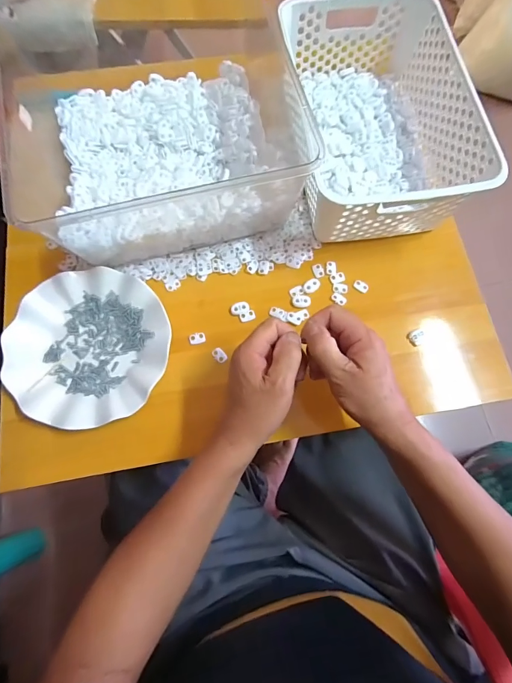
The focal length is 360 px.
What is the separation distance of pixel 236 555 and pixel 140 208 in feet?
1.432

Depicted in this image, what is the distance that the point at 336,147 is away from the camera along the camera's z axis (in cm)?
47.1

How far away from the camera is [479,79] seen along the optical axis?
1128mm

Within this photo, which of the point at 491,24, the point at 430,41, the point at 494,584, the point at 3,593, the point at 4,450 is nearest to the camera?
the point at 494,584

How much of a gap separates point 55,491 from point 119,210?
2.184 feet

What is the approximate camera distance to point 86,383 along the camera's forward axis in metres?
0.416

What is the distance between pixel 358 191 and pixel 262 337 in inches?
10.09

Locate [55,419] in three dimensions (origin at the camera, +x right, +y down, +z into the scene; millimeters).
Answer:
(-217, 84, 393)

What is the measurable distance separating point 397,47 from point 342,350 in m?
0.472

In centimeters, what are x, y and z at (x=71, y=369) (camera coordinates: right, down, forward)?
(-21.5, 3.1, 42.2)

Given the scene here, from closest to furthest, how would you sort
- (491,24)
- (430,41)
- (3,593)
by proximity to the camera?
(430,41) → (3,593) → (491,24)

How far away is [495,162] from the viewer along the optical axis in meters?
0.378

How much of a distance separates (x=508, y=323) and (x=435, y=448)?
52.34 inches

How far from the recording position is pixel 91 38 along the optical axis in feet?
1.931

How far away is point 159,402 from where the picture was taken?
41.8 centimetres

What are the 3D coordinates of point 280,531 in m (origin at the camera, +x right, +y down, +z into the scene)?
(0.033, 0.248, 0.480)

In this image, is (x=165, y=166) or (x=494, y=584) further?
(x=165, y=166)

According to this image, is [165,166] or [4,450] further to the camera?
[165,166]

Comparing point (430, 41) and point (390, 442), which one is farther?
point (430, 41)

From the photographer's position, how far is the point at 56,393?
1.340 ft

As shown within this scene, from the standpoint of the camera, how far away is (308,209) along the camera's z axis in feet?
1.558

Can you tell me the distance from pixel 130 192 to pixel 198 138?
12.7cm

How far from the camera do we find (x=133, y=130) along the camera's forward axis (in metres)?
0.475
